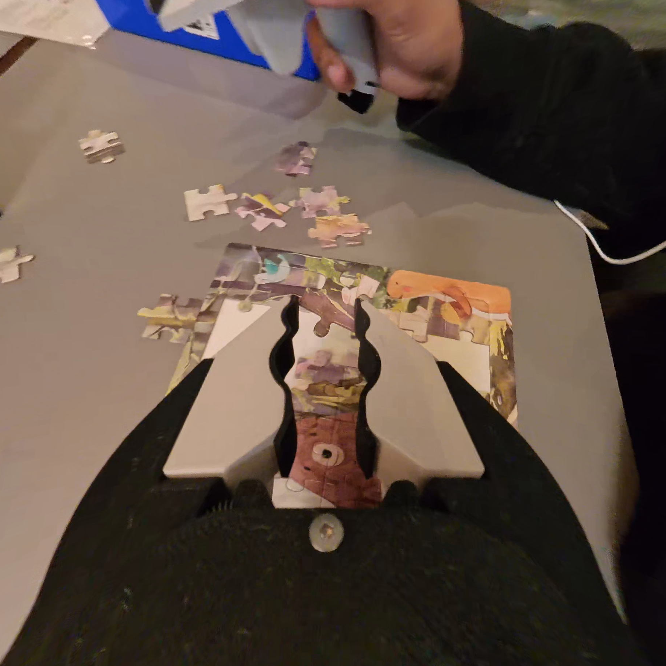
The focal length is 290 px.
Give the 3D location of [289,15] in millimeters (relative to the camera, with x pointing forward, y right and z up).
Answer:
(170, -26, 185)

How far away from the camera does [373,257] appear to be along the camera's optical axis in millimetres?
228

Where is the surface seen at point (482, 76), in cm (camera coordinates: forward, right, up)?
(20.3, 10.3, 17.7)

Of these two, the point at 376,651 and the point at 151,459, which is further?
the point at 151,459

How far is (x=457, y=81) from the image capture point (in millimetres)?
205

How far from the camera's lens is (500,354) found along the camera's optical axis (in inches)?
7.83

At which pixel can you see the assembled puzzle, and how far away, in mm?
[470,342], 202 mm

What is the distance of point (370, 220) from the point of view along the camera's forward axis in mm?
242

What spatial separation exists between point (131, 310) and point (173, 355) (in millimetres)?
49

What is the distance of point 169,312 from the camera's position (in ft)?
0.67

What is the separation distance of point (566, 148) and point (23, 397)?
1.364 feet

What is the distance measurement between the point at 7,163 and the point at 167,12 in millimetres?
231

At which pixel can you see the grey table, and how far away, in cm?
[114,323], 20.1 cm

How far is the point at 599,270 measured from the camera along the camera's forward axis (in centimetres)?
28.4

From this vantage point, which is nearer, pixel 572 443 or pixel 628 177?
pixel 572 443

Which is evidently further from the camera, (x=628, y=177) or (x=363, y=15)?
(x=628, y=177)

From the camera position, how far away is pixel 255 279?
21.7 centimetres

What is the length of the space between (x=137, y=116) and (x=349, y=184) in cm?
22.3

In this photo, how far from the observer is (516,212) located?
0.25 metres
